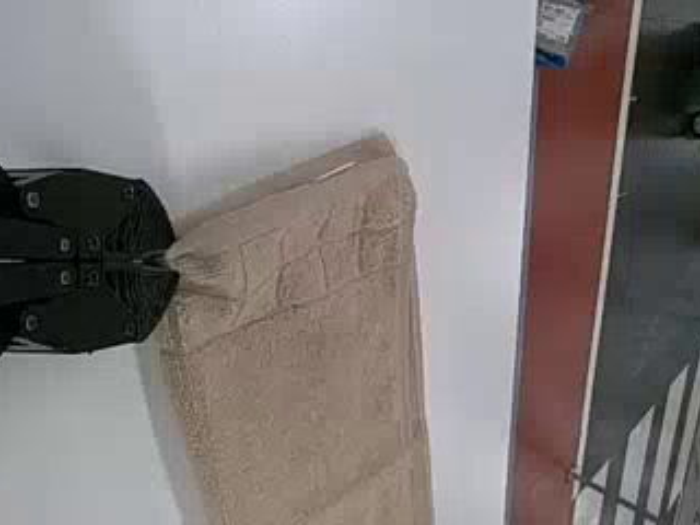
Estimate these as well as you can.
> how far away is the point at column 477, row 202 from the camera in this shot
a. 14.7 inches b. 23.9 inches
a
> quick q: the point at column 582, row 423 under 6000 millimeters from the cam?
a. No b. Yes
b
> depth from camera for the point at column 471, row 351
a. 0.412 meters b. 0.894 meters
a
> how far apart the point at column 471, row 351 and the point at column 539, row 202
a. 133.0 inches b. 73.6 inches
b
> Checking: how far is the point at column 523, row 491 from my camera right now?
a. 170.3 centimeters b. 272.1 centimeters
b
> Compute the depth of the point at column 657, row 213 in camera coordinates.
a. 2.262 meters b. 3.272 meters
b
